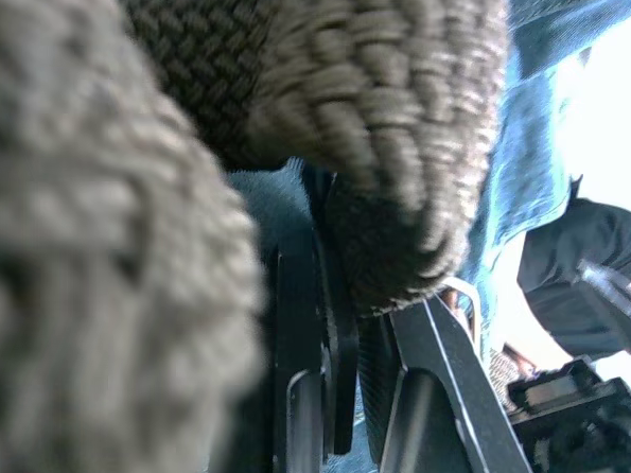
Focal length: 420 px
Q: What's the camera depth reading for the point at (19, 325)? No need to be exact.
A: 0.04 meters
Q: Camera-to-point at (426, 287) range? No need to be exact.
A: 0.06 meters
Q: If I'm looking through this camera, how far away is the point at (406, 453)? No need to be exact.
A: 0.07 meters
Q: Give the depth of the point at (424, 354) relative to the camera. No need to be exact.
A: 0.06 meters
